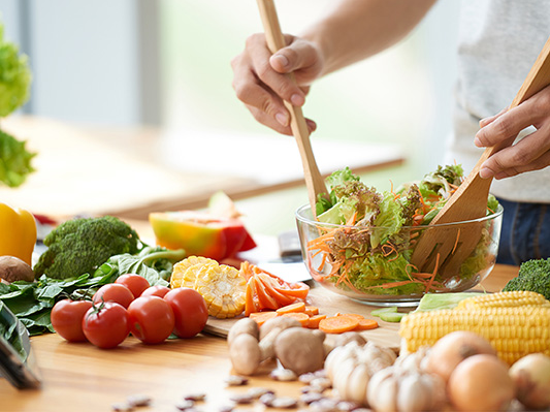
The broccoli floret @ x=85, y=246 appears at a camera distance of 4.7 ft.
The straight-line distance between the sliced red pepper @ x=201, y=233 and the broccoli floret @ x=85, y=246 is 0.5 ft.
From the look of it, the corn on the cob @ x=496, y=328 is 3.6 ft from the camera.
The point at x=361, y=275 lies at roughly 4.2 ft from the camera.
